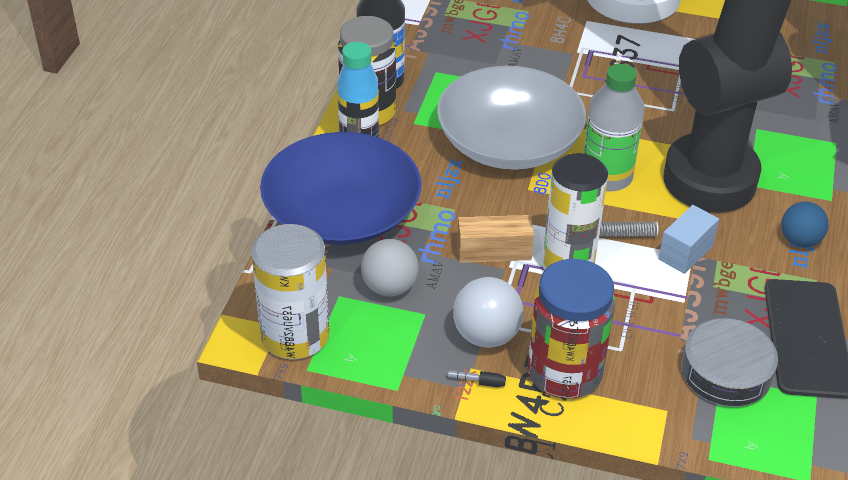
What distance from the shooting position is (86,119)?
9.357ft

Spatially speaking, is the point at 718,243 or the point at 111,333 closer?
the point at 718,243

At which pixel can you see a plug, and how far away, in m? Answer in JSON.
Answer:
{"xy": [482, 378], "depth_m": 1.235}

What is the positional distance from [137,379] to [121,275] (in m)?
0.262

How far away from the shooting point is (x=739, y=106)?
1338 mm

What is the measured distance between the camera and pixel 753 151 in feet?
4.704

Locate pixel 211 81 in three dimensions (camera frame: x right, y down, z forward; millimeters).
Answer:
(-471, -351, 2951)

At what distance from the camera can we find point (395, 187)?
141.4 cm

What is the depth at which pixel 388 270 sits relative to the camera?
1283 mm

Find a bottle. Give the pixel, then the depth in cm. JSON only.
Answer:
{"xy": [616, 125], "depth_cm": 137.3}

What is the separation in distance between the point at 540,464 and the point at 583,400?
1.023m

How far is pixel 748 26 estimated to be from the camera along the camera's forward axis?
1260 millimetres

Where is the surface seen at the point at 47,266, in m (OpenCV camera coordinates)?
(-0.718, 0.051, 2.540)

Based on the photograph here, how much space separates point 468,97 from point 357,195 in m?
0.191

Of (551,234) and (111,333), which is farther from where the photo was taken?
(111,333)

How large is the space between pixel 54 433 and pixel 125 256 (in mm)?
426

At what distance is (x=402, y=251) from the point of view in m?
1.292

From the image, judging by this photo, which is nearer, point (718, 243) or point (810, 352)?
point (810, 352)

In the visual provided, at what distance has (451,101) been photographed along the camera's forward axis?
1.496m
